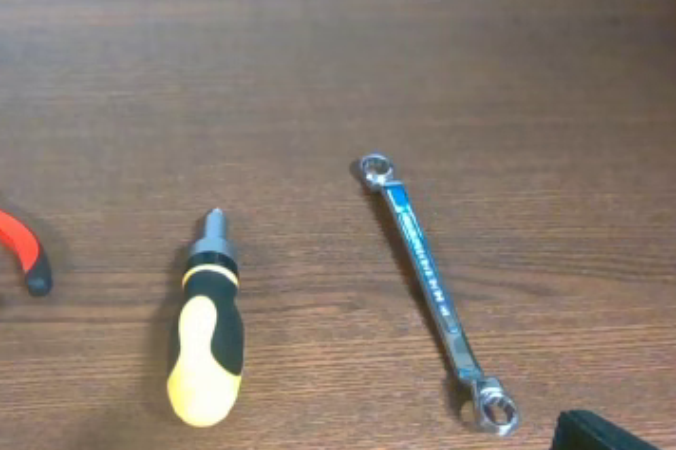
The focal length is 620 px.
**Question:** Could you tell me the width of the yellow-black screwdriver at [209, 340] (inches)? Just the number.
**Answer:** 1.0

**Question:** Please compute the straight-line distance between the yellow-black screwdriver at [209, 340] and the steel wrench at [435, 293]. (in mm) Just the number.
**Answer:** 113

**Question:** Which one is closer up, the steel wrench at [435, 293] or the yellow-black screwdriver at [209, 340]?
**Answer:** yellow-black screwdriver

